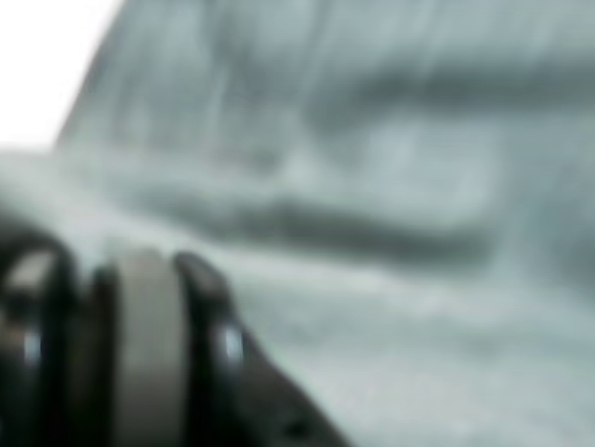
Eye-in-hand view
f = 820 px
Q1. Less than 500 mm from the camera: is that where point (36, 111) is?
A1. Yep.

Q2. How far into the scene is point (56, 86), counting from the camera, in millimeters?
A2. 239 mm.

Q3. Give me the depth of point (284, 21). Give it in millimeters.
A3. 245 mm.

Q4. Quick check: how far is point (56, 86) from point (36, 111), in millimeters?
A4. 9 mm.

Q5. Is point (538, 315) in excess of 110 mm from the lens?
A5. Yep.

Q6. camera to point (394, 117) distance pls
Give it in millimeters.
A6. 246 mm.

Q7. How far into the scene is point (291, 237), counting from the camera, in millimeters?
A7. 225 mm.

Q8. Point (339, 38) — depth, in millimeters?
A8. 248 mm.

